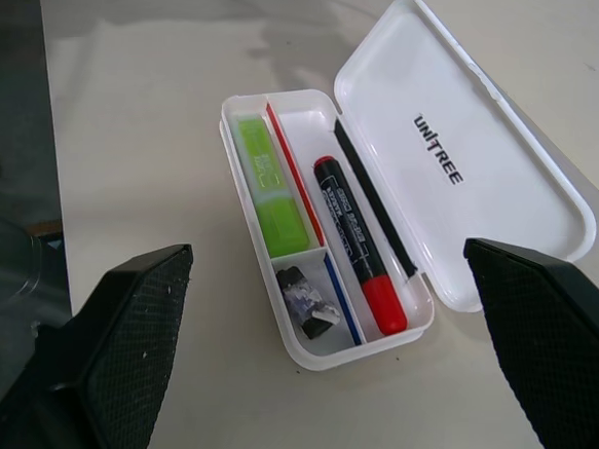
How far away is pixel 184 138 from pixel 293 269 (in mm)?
130

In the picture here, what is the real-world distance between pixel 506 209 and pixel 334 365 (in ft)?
0.388

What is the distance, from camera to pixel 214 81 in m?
0.323

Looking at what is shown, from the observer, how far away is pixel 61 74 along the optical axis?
0.303m

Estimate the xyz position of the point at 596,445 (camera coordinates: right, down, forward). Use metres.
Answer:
(0.045, 0.033, 0.061)

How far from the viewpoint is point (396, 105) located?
262mm

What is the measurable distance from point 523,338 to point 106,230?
22.8cm

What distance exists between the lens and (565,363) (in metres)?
0.066

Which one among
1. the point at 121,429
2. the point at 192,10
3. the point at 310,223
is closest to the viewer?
the point at 121,429

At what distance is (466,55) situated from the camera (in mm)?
213

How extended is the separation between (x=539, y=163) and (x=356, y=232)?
0.105 m

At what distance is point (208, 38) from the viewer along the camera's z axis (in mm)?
352

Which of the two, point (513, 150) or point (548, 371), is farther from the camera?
point (513, 150)

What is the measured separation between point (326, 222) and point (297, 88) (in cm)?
12.7

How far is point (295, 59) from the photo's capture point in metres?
0.350

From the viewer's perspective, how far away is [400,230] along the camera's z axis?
0.857ft

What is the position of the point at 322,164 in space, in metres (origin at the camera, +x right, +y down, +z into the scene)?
(0.015, -0.040, 0.274)

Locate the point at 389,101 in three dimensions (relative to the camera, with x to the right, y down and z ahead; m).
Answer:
(0.060, -0.081, 0.267)

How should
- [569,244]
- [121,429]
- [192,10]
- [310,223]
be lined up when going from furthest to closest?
[192,10] → [310,223] → [569,244] → [121,429]

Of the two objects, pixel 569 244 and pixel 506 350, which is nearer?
pixel 506 350

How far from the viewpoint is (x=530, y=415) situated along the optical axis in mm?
76
